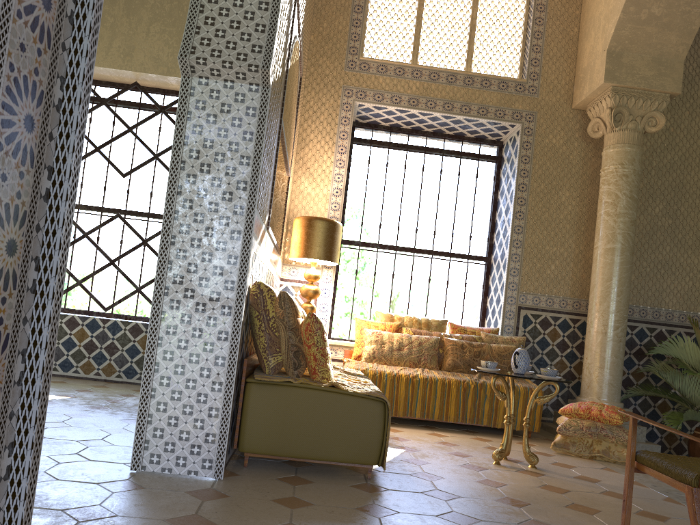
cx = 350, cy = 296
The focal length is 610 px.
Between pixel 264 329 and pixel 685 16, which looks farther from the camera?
pixel 685 16

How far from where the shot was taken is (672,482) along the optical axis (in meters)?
3.78

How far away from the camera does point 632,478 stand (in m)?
4.15

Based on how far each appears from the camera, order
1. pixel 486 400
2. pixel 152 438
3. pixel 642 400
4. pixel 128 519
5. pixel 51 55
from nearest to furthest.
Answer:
pixel 51 55, pixel 128 519, pixel 152 438, pixel 486 400, pixel 642 400

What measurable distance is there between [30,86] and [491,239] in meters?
10.4

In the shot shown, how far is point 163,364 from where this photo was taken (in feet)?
15.3

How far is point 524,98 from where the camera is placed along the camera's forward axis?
33.2 feet

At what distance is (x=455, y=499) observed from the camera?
4.89 meters

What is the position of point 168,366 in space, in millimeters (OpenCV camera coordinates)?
(-1398, 537, 4663)

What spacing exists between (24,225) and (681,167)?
11.2m

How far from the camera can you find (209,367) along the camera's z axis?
468 cm

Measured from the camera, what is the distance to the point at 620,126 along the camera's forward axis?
9.32 metres

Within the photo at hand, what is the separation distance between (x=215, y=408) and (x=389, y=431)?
1460mm

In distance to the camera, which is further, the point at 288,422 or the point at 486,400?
the point at 486,400

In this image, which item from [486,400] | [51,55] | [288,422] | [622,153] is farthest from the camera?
[622,153]

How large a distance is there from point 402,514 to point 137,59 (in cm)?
854

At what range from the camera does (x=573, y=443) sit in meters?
7.57

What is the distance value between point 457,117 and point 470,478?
6487 mm

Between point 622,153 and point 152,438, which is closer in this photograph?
point 152,438

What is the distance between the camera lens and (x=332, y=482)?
498 cm

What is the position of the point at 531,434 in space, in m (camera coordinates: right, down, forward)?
(2.71, 2.06, 9.04)

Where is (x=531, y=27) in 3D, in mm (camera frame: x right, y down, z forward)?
(3054, -4521, 10186)

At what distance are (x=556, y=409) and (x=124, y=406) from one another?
6.65 m
